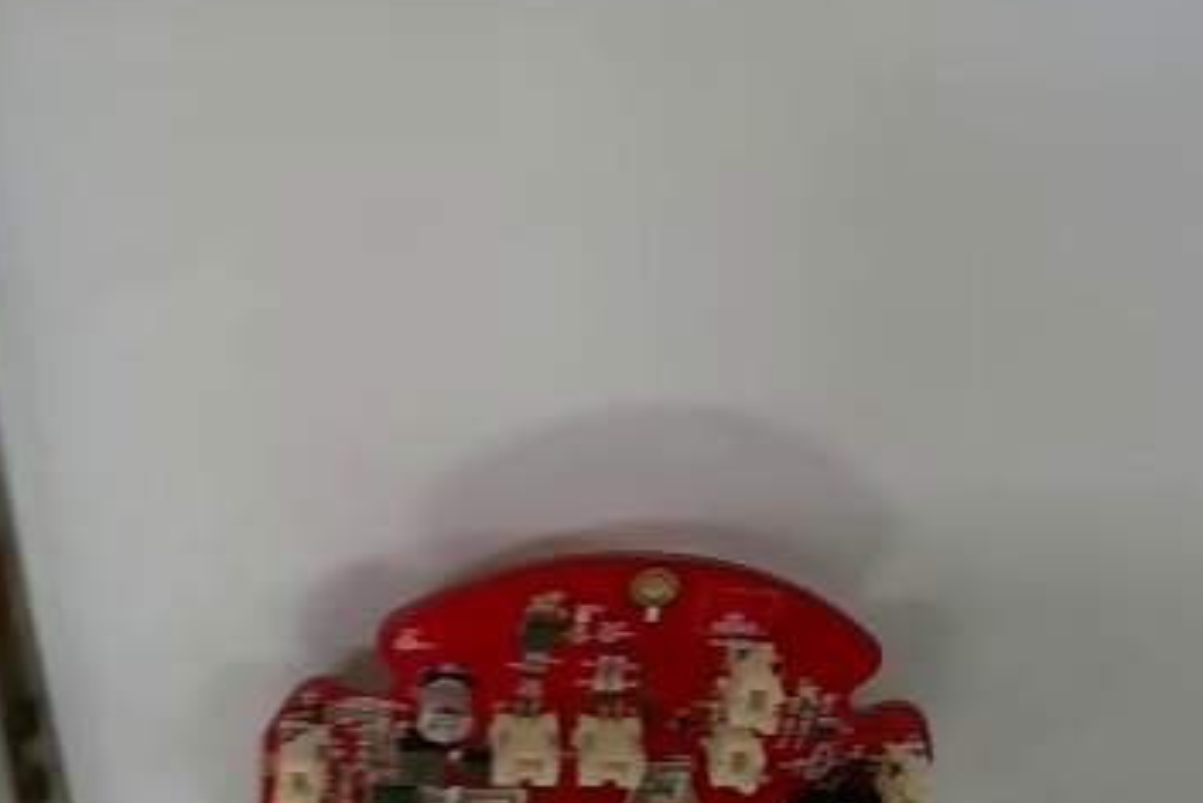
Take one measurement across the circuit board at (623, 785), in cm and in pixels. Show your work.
Real span ~ 8.8 cm
Edge pixels: (264, 785), (924, 785)
Apparent span = 924 - 264 = 660 px
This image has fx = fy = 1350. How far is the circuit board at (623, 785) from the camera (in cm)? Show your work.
Distance = focal length * real span / apparent span = 1350 * 8.8 / 660 = 18.0 cm
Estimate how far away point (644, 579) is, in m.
0.166
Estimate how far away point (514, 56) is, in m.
0.157
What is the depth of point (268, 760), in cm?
17.0
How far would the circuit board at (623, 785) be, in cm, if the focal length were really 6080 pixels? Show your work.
Distance = focal length * real span / apparent span = 6080 * 8.8 / 660 = 81.1 cm
